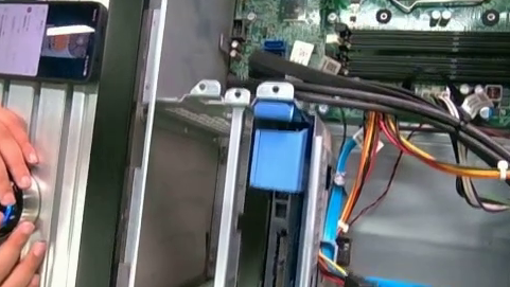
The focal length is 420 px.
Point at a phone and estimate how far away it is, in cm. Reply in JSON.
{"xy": [34, 40], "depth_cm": 41.1}
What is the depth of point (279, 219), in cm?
19.3
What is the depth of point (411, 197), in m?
0.322
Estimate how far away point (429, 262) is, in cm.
31.5
